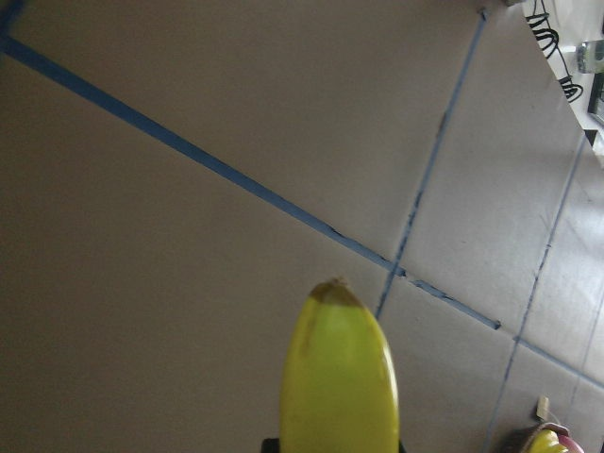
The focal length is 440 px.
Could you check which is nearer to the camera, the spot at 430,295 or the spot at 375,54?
The spot at 375,54.
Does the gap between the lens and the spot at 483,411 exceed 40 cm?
Yes.
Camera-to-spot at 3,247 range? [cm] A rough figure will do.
27 cm.
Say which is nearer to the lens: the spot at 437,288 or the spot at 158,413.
The spot at 158,413.
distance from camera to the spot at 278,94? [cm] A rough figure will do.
38 cm.
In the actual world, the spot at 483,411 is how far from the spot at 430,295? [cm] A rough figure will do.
36 cm.
